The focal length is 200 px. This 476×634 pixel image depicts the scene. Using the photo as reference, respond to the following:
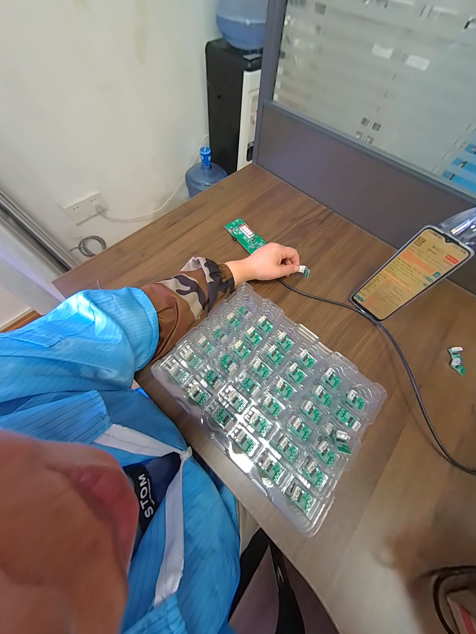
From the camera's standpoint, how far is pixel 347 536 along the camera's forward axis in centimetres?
26.6

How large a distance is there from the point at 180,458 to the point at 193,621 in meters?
0.111

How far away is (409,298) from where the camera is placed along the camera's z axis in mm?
351

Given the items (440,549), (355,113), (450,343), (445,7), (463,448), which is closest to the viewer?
(440,549)

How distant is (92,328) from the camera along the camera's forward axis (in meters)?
0.243

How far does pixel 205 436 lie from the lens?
0.300 m

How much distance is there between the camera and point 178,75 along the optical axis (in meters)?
0.878

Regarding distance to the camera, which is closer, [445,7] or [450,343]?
[450,343]

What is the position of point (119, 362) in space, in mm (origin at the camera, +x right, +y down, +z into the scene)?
(-146, 55, 249)

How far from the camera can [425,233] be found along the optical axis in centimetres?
31.1

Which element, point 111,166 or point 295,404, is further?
point 111,166

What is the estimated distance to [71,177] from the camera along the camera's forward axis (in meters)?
1.044

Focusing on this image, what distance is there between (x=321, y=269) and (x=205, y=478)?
42.7 centimetres

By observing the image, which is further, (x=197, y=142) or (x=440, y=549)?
(x=197, y=142)

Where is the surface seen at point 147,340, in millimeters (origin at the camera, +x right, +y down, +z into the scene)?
(-132, 35, 297)

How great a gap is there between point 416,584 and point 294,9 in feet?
6.384

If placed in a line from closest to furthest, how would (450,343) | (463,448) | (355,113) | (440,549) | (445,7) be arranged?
1. (440,549)
2. (463,448)
3. (450,343)
4. (445,7)
5. (355,113)

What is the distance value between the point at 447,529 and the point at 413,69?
154.3 centimetres

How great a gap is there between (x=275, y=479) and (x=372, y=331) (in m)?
0.307

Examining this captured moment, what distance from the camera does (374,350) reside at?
375 mm

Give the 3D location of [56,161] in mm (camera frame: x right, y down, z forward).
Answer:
(-866, -743, 968)

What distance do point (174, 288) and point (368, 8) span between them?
1.499m

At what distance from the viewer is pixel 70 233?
0.991 metres
